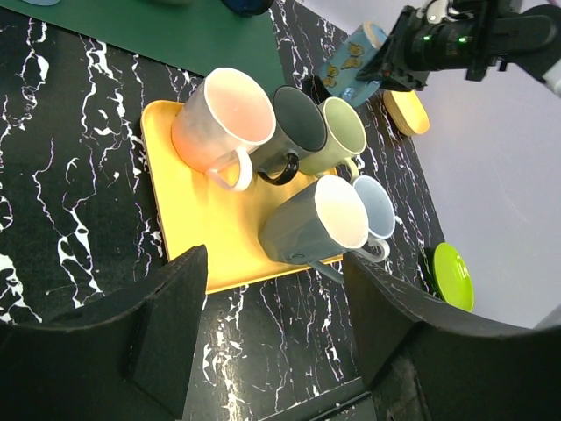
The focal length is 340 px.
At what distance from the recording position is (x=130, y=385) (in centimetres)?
7.1

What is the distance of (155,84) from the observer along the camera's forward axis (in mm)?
401

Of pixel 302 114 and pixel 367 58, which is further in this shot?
pixel 367 58

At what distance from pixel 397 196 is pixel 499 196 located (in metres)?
0.249

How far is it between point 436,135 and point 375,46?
0.410 meters

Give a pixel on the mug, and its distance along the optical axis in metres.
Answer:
[351, 61], 0.562 metres

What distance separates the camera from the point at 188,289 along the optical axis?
11.5 cm

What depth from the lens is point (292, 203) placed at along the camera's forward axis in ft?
1.218

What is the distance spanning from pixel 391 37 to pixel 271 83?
7.49 inches

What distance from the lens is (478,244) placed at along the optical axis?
2.523 feet

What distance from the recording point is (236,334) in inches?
14.19

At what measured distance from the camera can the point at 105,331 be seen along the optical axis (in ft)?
0.199

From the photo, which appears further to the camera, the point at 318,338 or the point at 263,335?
the point at 318,338

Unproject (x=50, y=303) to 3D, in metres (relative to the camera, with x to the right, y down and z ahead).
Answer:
(-0.182, 0.071, 0.266)

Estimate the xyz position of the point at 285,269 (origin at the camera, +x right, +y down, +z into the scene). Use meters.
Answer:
(0.004, 0.070, 0.429)

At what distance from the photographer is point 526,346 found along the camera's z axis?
0.044 metres

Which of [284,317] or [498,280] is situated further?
[498,280]

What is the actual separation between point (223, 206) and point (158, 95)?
0.151 metres
